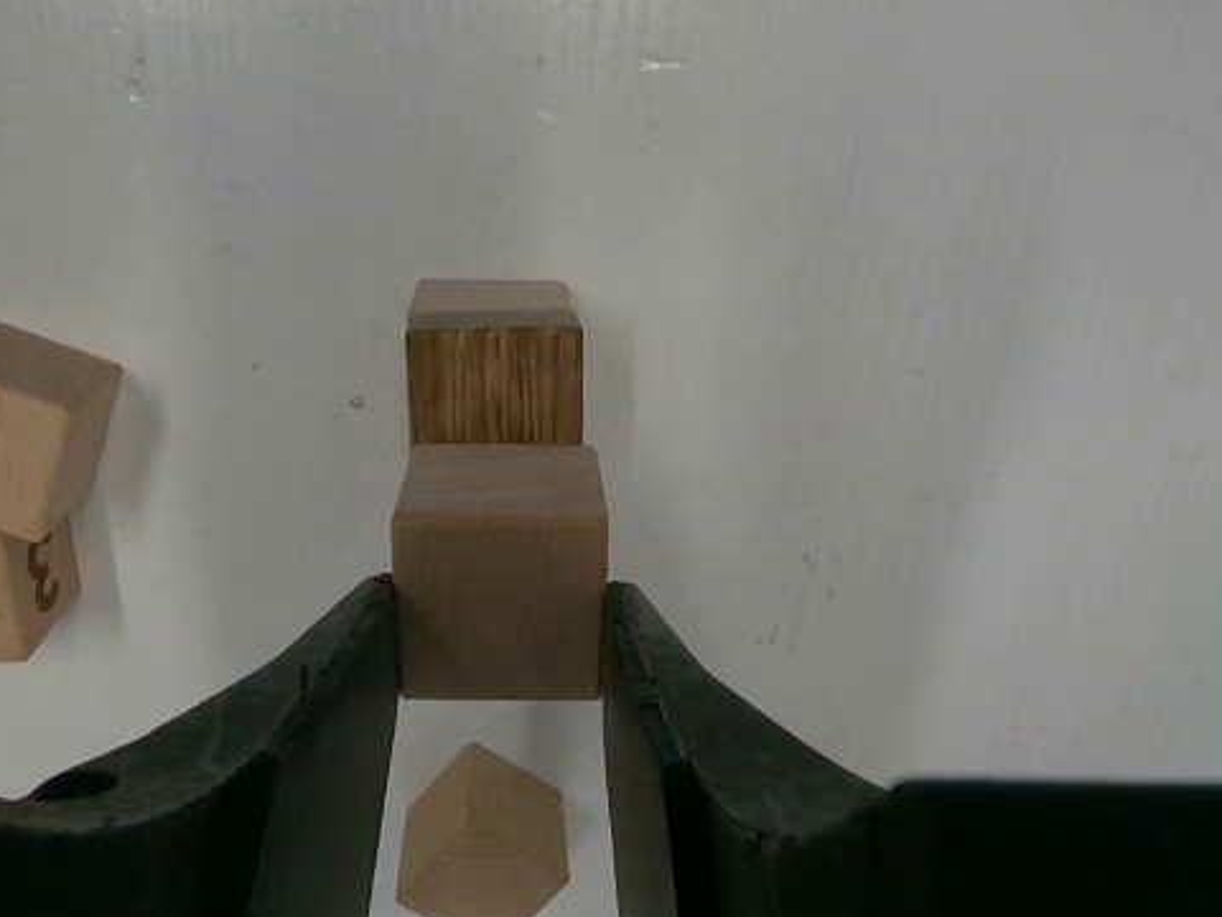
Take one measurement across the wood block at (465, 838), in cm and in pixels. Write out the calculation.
Physical span ≈ 4.2 cm
Endpoints: (411, 808), (557, 890)
Span in pixels = √((557 − 411)² + (890 − 808)²) = 167 px
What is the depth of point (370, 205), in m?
0.200
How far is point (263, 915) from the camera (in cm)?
7.7
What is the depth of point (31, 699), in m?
0.242
